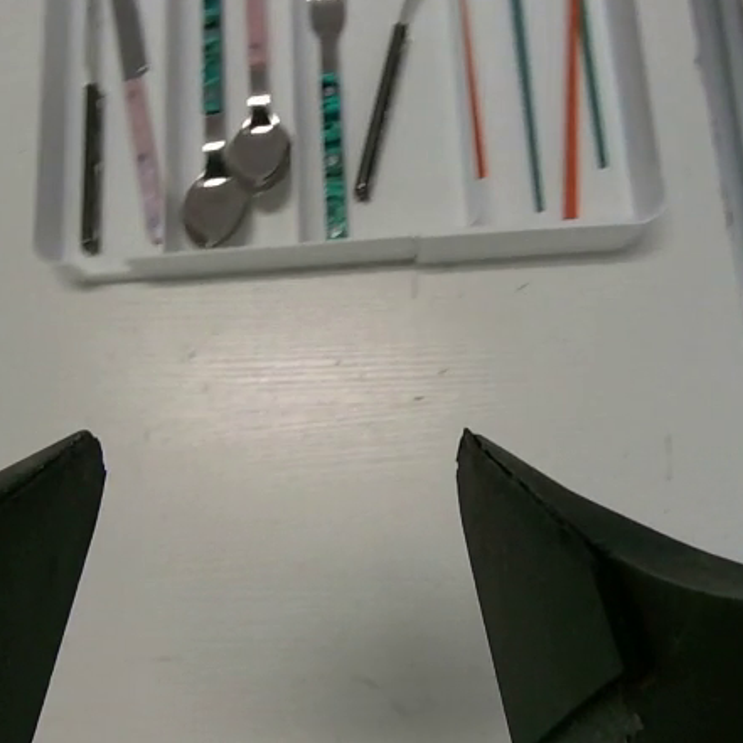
Question: Does the dark-handled utensil near (398, 44) lie on the left-hand or right-hand side of the gripper?
Answer: right

Question: Is the gap between the fingertips and the fork near (331, 7) smaller than 20 cm?
Answer: No

Question: What is the distance that the fingertips are from the white tray near (432, 214) in cm? Number only.
Answer: 29.0

Question: Give me the range from the camera to the teal chopstick near (521, 27). (in cm) Number only.
Answer: 41.7

Question: distance left right from fingers to the teal chopstick near (521, 27) in cm? Number only. Count left as positive.
Answer: -14.0

Question: What distance along the pointing axis separates the jaws from the dark-handled utensil near (398, 44) in cm? Number only.
Answer: 34.5

